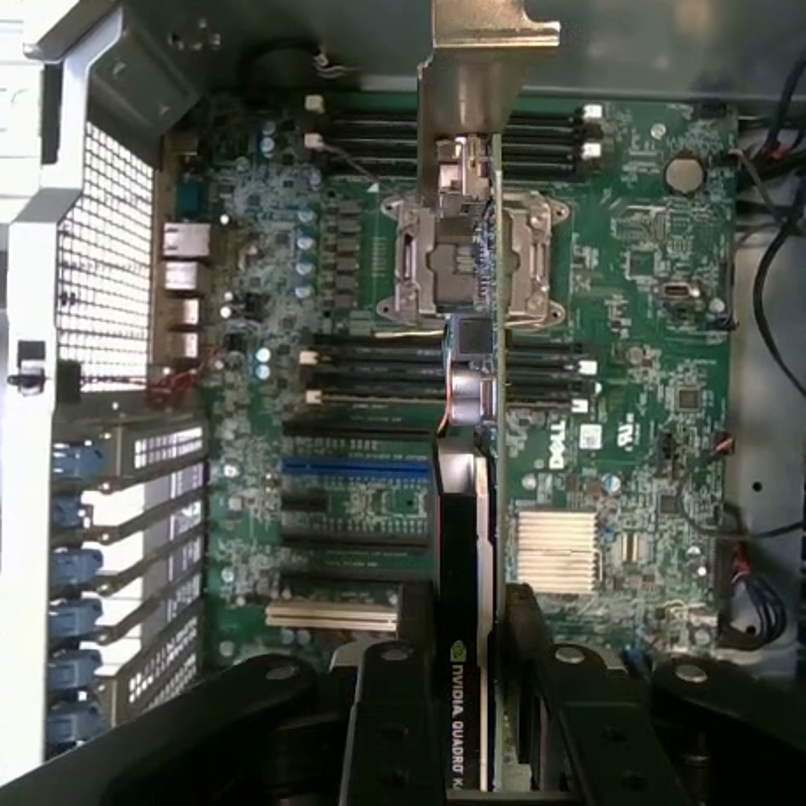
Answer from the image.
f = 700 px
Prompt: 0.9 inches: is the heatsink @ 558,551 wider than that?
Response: yes

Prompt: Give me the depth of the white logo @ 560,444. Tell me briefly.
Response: 15.0 inches or so.

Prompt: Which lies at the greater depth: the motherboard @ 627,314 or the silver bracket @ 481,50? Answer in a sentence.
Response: It's the motherboard.

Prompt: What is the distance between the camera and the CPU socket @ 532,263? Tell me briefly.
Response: Estimated at 14.8 inches.

